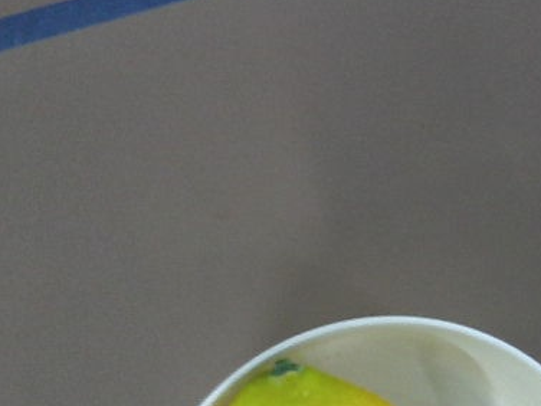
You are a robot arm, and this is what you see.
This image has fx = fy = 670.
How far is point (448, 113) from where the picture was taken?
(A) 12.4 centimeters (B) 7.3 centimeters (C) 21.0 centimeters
(C) 21.0 centimeters

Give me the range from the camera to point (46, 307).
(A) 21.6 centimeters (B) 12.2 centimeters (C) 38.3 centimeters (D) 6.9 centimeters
(A) 21.6 centimeters

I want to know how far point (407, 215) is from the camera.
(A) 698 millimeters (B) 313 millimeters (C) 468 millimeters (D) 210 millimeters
(D) 210 millimeters

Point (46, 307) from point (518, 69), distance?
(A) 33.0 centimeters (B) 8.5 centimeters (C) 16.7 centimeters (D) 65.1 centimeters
(C) 16.7 centimeters

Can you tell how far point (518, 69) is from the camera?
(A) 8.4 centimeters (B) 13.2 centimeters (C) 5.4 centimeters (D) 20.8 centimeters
(D) 20.8 centimeters

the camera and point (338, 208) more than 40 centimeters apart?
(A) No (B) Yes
(A) No

